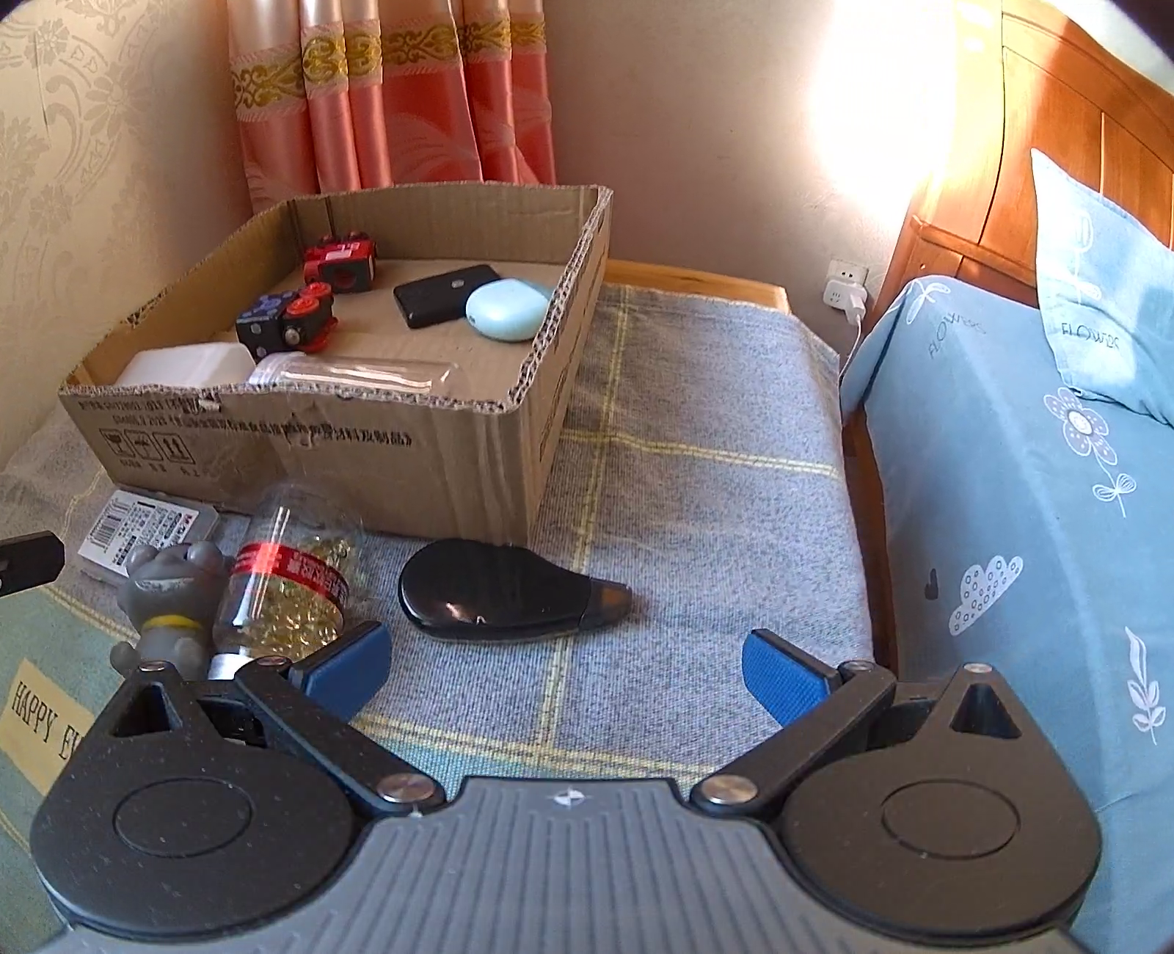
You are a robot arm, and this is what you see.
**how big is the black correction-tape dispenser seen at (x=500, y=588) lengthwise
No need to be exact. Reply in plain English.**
Somewhere around 9 centimeters.

